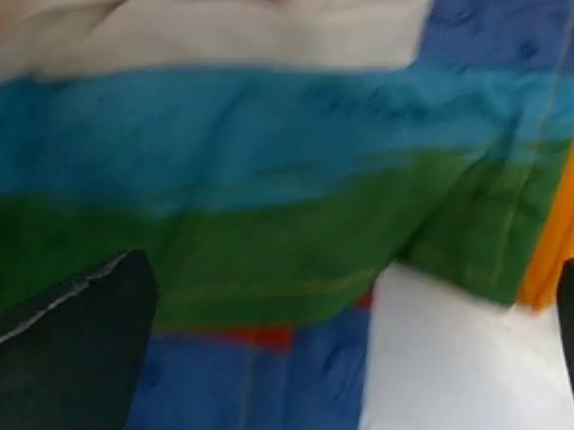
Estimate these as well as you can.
### What's the distance to the point at (196, 227) from the camera position? Roughly is fine. Reply in plain English.
Its depth is about 18 cm.

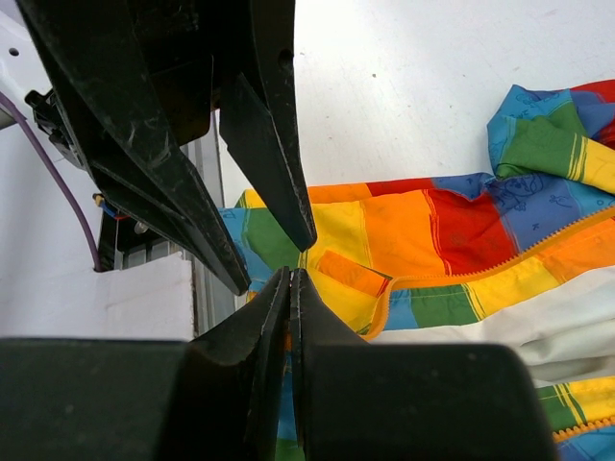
### What's the distance to the point at (582, 359) from the camera position? Roughly is fine. Reply in plain English.
Its depth is about 25 cm.

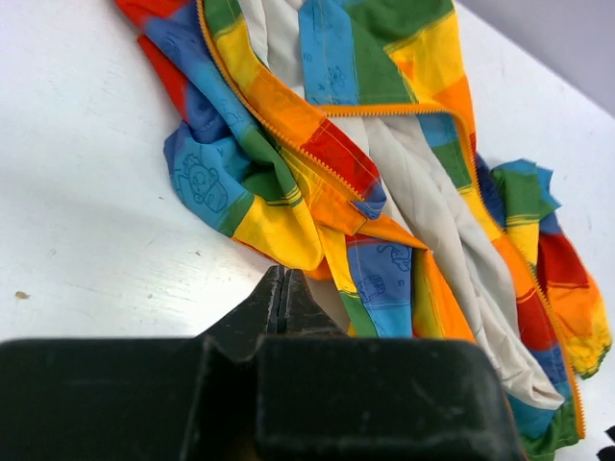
### What's the distance to the point at (250, 281) from the camera position? Roughly is fine. Reply in plain English.
Its depth is about 28 cm.

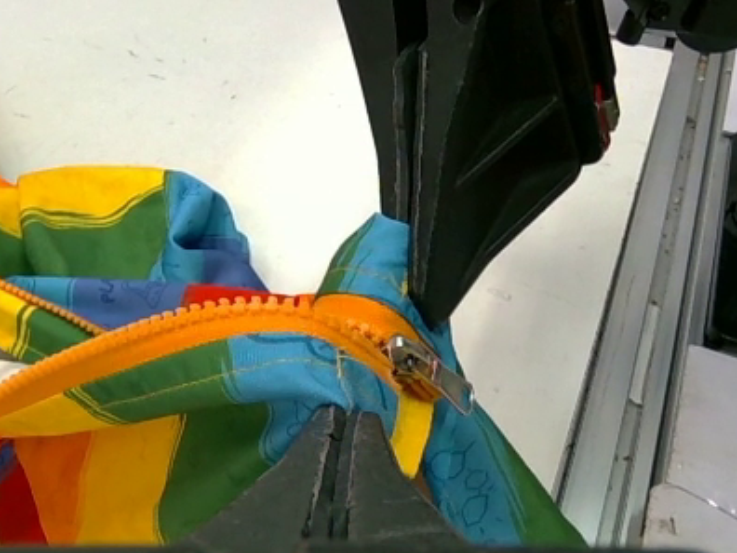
### What's the distance to the point at (527, 539) from the camera position? Roughly is fine. Reply in plain English.
Its depth is about 21 cm.

